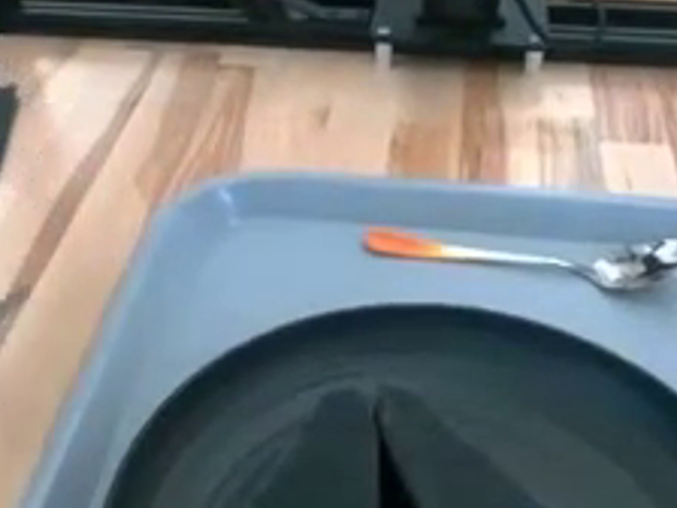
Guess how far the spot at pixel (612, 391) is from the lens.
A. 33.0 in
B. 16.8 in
B.
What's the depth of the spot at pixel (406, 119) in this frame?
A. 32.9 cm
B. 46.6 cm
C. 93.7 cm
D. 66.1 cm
D.
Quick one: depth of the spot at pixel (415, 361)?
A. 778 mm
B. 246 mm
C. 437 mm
C.
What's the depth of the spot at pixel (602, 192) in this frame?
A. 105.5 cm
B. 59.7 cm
B.
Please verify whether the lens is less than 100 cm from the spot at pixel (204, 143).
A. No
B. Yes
B.
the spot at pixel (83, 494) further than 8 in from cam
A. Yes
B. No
A.
